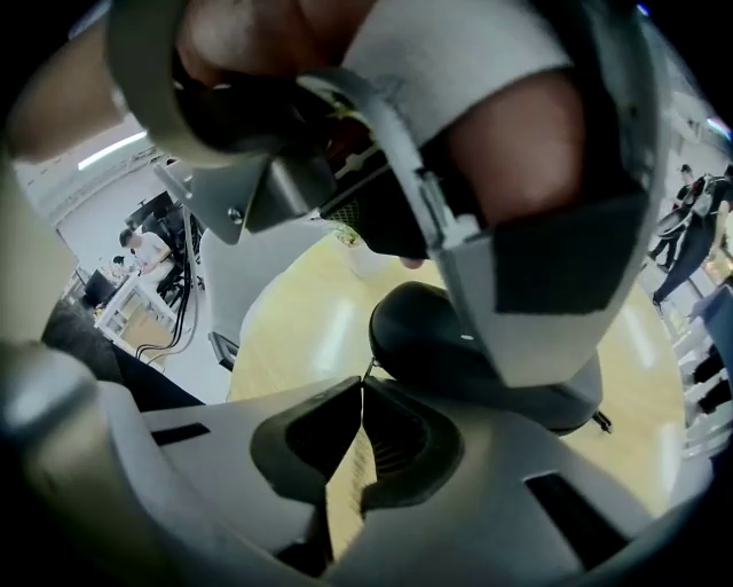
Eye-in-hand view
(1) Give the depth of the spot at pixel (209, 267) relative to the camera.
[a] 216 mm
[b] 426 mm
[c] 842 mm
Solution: [b] 426 mm
